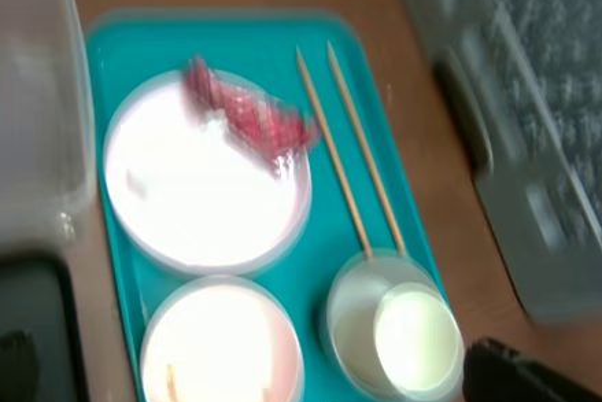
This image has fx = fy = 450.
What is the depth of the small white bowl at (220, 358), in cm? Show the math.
Physical span ≈ 12.2 cm
Opposite edges: (140, 358), (302, 358)
Span in pixels = 302 − 140 = 162 px
Distance from the camera = focal length × physical span ÷ span in pixels = 450 × 12.2 ÷ 162 = 33.9 cm
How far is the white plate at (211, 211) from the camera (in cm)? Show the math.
Physical span ≈ 18.6 cm
Opposite edges: (110, 128), (289, 246)
Span in pixels = √((289 − 110)² + (246 − 128)²) = 214 px
Distance from the camera = focal length × physical span ÷ span in pixels = 450 × 18.6 ÷ 214 = 39.1 cm
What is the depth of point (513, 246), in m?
0.48
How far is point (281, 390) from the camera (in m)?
0.34
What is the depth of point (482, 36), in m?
0.48
